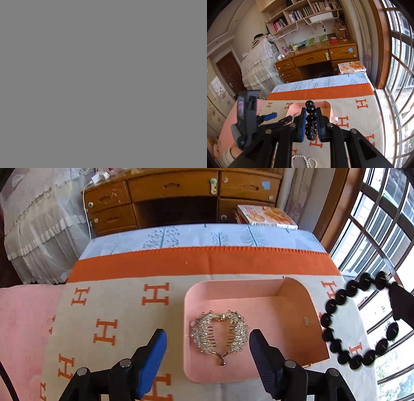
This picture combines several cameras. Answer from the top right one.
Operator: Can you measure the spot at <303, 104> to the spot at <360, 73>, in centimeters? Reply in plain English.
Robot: From the spot at <303, 104> to the spot at <360, 73> it is 35.9 cm.
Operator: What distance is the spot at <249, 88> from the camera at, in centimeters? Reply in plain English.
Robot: Looking through the camera, the spot at <249, 88> is about 174.2 cm away.
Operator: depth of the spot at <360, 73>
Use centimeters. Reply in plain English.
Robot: The range from the camera to the spot at <360, 73> is 39.1 cm.
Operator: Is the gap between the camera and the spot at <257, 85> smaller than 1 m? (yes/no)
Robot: no
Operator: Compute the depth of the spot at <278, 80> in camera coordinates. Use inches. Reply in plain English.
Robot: The distance between the lens and the spot at <278, 80> is 51.6 in.
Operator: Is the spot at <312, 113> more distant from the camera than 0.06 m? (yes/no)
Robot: yes
